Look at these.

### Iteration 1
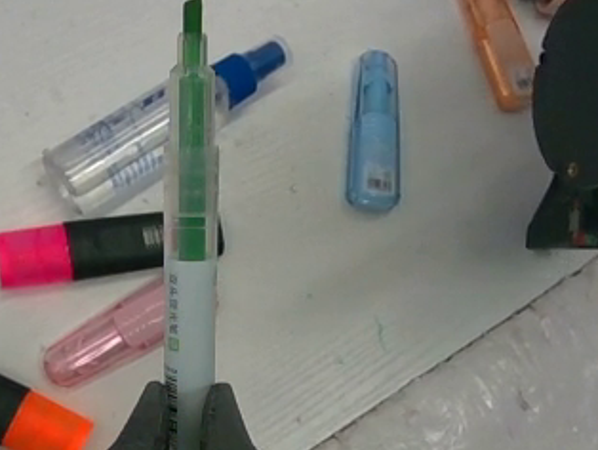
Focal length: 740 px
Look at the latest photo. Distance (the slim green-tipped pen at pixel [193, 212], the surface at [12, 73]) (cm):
25.9
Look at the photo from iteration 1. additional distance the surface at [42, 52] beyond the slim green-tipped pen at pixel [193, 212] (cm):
22.7

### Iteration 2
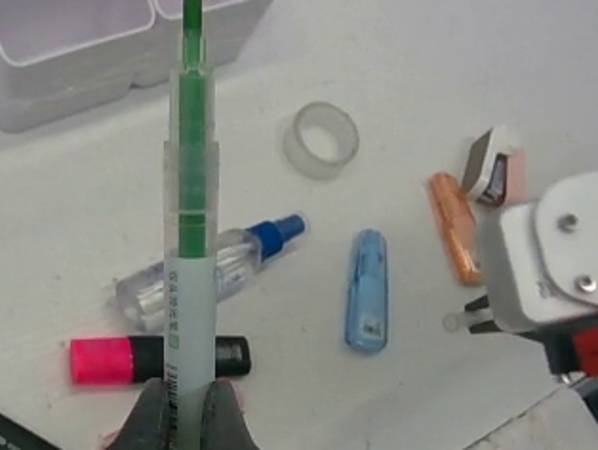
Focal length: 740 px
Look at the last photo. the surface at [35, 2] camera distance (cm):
42.6
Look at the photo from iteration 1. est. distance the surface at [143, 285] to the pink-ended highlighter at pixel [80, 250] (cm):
3.5
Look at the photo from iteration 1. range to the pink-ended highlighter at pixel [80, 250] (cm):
32.5
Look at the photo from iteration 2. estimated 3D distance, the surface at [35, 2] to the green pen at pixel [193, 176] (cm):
34.3
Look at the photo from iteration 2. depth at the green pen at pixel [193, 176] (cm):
13.3
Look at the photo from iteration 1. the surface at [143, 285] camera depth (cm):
34.3
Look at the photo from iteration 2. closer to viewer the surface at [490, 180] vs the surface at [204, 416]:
surface at [204, 416]
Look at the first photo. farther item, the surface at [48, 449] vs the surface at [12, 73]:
surface at [12, 73]
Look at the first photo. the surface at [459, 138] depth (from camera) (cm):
41.9
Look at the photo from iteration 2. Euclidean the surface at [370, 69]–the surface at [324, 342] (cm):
22.7
